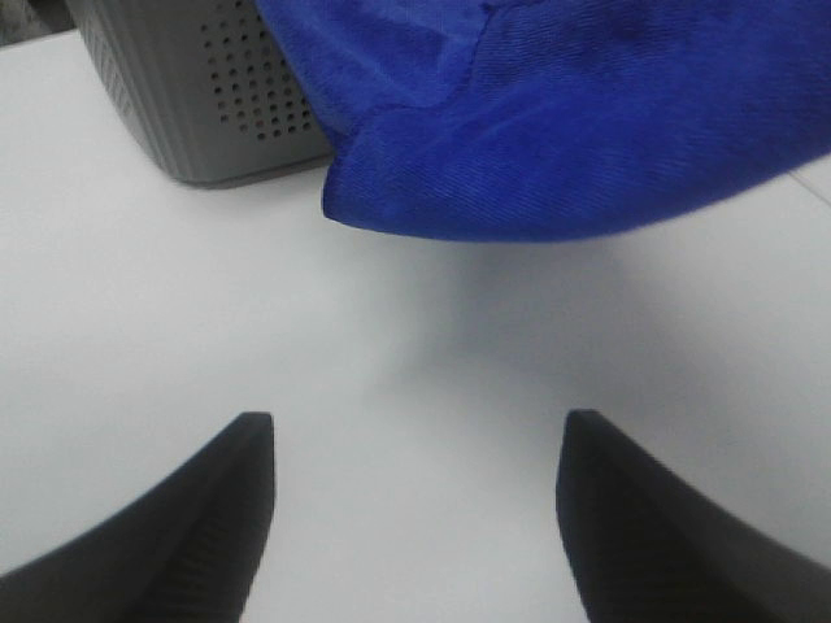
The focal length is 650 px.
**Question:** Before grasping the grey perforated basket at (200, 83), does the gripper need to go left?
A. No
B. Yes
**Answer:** B

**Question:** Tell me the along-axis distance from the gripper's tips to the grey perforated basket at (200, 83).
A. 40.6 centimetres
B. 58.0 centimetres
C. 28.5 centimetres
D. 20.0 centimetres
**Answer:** C

